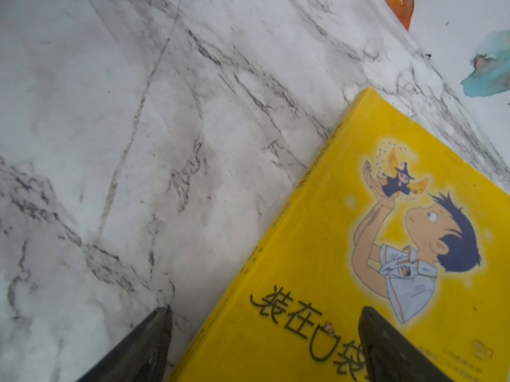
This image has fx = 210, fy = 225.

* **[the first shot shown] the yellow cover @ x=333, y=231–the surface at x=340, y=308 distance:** 1.4 inches
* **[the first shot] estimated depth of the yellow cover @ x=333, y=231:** 4.5 inches
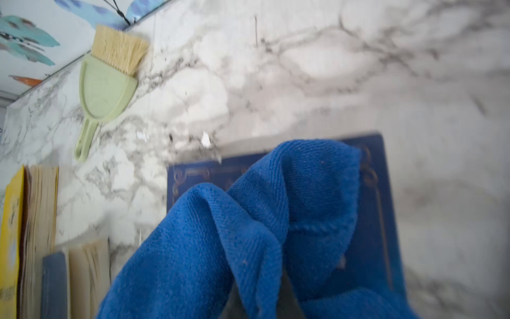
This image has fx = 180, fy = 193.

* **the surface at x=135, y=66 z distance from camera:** 7.6 inches
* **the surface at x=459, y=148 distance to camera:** 3.2 inches
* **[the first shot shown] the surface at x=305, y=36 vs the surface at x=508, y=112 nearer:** the surface at x=305, y=36
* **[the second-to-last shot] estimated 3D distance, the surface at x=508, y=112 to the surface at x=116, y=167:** 12.9 inches
